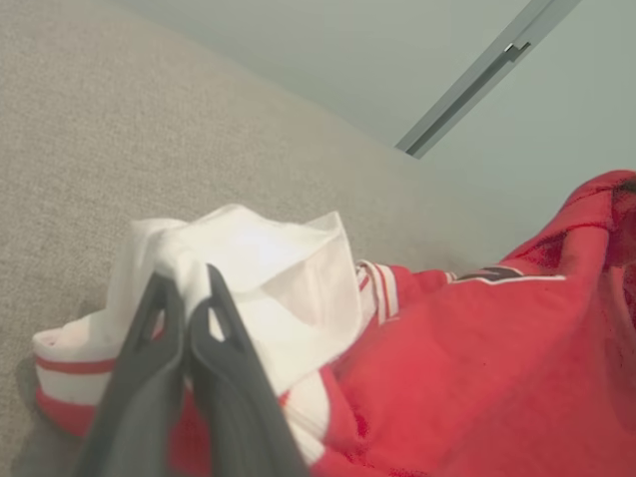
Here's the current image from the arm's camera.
Question: What's the z-distance of the spot at x=51, y=72 from the camera? Report lengths in m.
Answer: 0.239

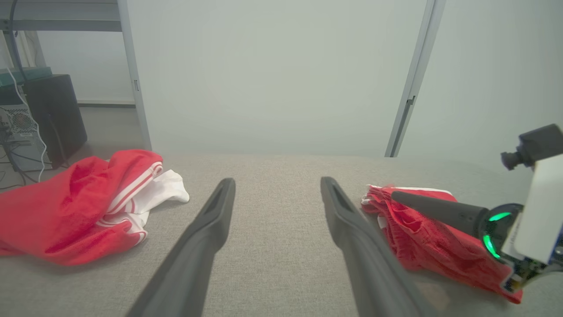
Question: What's the z-distance of the folded shorts at pixel x=418, y=237 from the camera? Report lengths in m.
Answer: 0.226

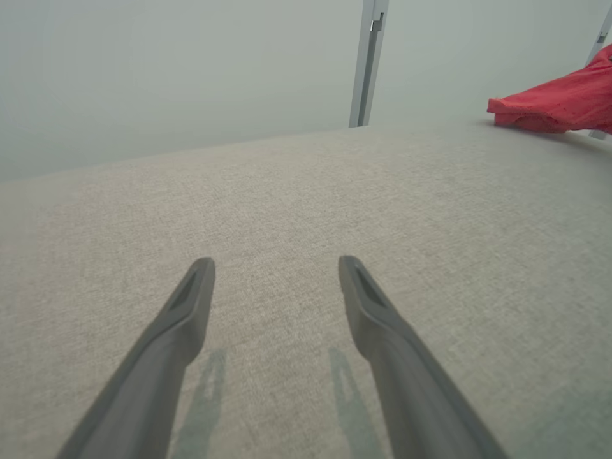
Question: What's the z-distance of the red garment at pixel x=565, y=101 from the camera? Report lengths in m.
Answer: 0.390

